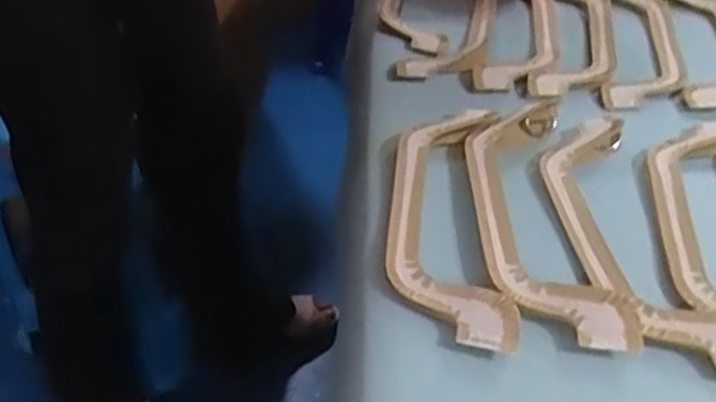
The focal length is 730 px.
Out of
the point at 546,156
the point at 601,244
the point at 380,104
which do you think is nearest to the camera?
the point at 601,244

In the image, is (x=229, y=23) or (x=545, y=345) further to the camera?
(x=229, y=23)

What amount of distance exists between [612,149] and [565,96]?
90 millimetres

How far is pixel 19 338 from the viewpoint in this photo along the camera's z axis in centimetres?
135.2

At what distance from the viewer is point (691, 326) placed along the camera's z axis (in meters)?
0.45

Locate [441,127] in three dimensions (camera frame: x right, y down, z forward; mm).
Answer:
(70, -62, 611)

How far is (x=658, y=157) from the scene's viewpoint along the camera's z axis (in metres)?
0.60

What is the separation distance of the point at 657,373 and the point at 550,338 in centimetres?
6.6

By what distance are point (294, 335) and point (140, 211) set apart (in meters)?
0.39

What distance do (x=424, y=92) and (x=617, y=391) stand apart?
341mm

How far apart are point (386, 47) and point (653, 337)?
407mm

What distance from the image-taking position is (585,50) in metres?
0.73

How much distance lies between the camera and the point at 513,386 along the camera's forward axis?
44.8 centimetres

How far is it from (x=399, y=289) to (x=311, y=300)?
2.957ft

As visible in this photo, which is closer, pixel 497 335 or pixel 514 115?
pixel 497 335

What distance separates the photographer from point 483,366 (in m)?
0.45

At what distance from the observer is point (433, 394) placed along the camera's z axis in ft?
1.47

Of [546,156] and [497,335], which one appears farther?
[546,156]

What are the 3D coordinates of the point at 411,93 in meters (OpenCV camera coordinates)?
(0.051, -0.101, 0.685)

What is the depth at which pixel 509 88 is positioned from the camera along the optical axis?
0.69 meters

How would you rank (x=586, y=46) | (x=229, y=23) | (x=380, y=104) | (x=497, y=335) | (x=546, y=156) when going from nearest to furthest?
(x=497, y=335) < (x=546, y=156) < (x=380, y=104) < (x=586, y=46) < (x=229, y=23)

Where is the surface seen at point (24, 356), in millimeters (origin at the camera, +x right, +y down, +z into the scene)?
(-625, 291, 1364)

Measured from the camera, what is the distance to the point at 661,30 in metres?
0.76
